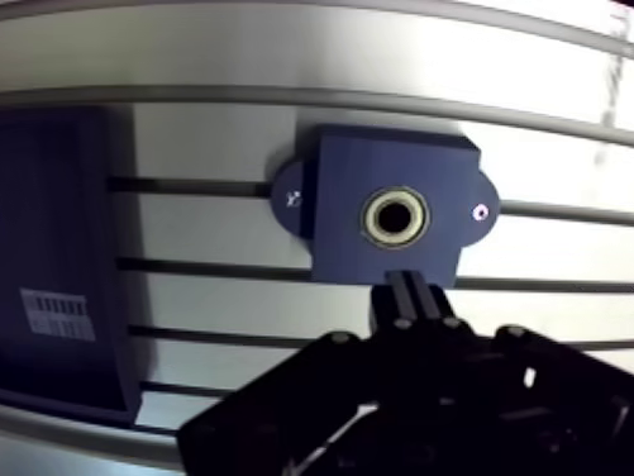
<question>is the surface at x=619, y=238 more distant from the lens than the dark blue housing at x=342, y=177
True or false?</question>
<answer>True</answer>
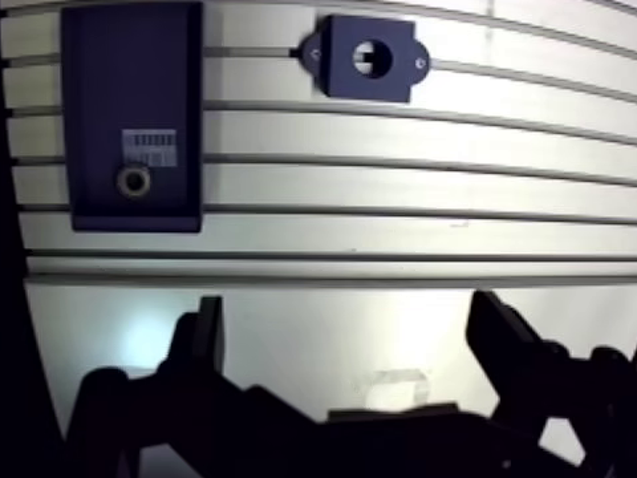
<question>is the surface at x=252, y=35 more distant from the lens than the surface at x=583, y=304
True or false?</question>
<answer>False</answer>
